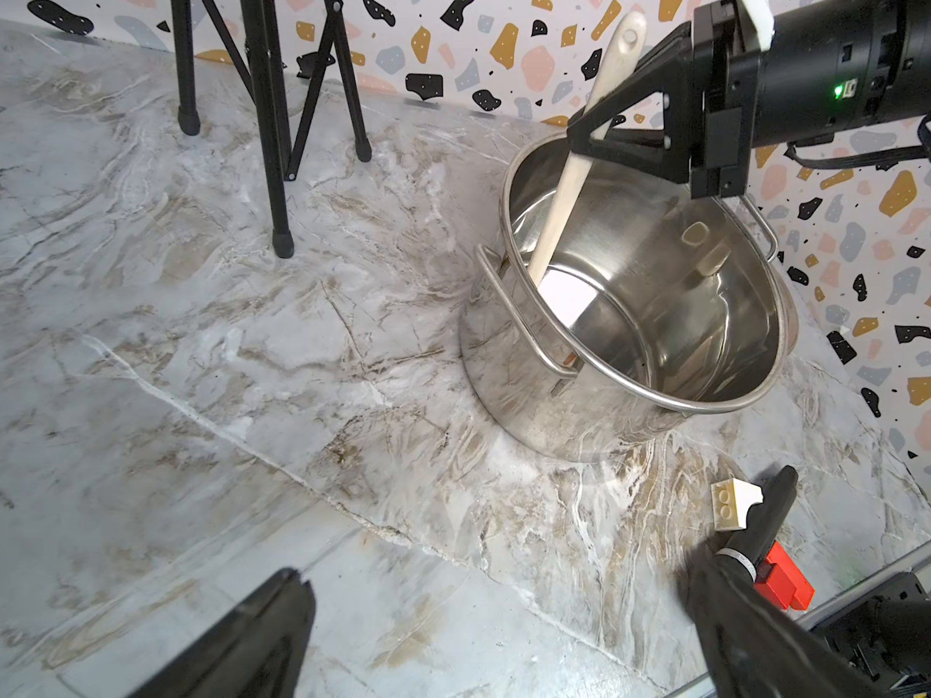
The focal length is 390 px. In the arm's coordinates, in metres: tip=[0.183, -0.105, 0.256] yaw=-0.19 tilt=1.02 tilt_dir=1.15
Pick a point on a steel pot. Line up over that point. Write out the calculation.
Steel pot: pixel (507, 385)
Where the gripper would land: (390, 594)
Offset right in the image ≈ 0.071 m
Offset up in the image ≈ 0.146 m
Image right, in the arm's axes = (cos(yaw), sin(yaw)) = (cos(-0.19), sin(-0.19)) = (0.982, -0.189)
Image up, in the arm's axes = (-sin(yaw), cos(yaw)) = (0.189, 0.982)
Move = offset right × image right + offset up × image up = 0.071 × (0.982, -0.189) + 0.146 × (0.189, 0.982) = (0.097, 0.130) m
Target = tip + move = (0.183, -0.105) + (0.097, 0.130) = (0.280, 0.025) m
Distance to move = √(0.097² + 0.130²) = 0.162 m
Lined up before moving (within 0.02 m)? 0.162 ≥ 0.02, so no
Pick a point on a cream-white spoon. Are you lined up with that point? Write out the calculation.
Cream-white spoon: pixel (567, 199)
Where the gripper would land: (390, 594)
Offset right in the image ≈ 0.075 m
Offset up in the image ≈ 0.238 m
Image right, in the arm's axes = (cos(yaw), sin(yaw)) = (cos(-0.19), sin(-0.19)) = (0.982, -0.189)
Image up, in the arm's axes = (-sin(yaw), cos(yaw)) = (0.189, 0.982)
Move = offset right × image right + offset up × image up = 0.075 × (0.982, -0.189) + 0.238 × (0.189, 0.982) = (0.119, 0.220) m
Target = tip + move = (0.183, -0.105) + (0.119, 0.220) = (0.302, 0.115) m
Distance to move = √(0.119² + 0.220²) = 0.250 m
Lined up (within 0.02 m)? 0.250 ≥ 0.02, so no
